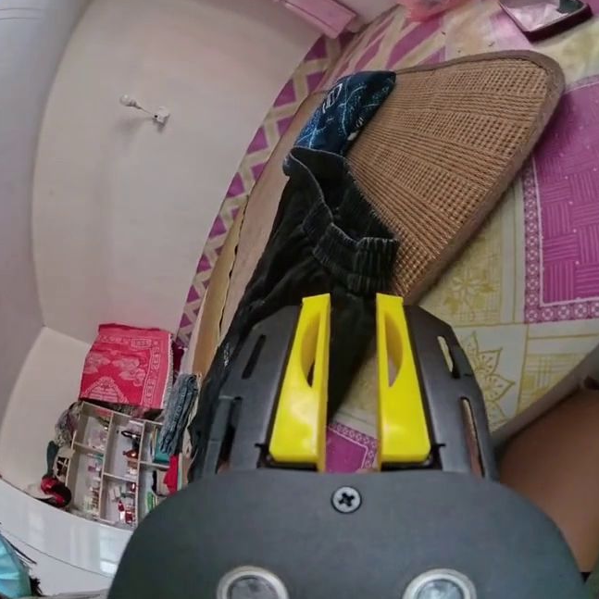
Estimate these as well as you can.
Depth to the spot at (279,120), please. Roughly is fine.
2122mm
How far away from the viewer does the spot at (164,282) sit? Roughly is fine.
3291mm
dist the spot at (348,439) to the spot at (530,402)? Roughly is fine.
238mm
